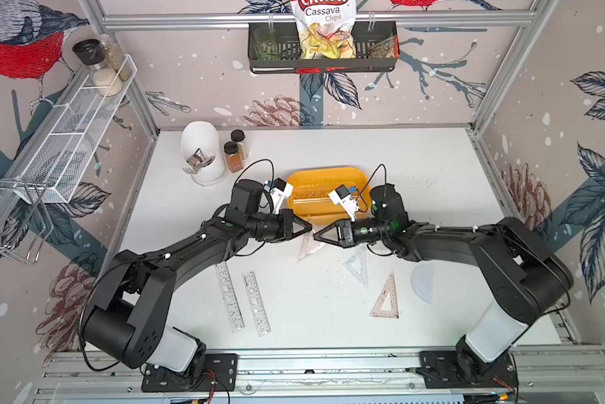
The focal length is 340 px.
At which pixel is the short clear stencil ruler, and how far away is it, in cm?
(259, 316), 82.4 cm
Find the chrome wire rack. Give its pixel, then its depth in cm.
(11, 220), 67.8 cm
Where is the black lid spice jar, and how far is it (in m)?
(91, 51), 0.785 m
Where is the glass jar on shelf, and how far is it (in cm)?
(115, 57), 86.2 cm
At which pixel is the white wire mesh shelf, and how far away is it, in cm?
(50, 173), 71.6 cm
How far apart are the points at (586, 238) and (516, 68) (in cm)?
52.3
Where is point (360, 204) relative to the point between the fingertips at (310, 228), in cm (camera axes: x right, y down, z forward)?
11.8, -6.1, -1.5
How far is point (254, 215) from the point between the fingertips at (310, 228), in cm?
15.9
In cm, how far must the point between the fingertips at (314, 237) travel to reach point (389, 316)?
26.1
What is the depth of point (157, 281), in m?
0.452
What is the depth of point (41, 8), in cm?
76.2
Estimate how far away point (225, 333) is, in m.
0.807
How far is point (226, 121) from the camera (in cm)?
126.4
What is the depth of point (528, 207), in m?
1.013
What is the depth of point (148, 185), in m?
1.080
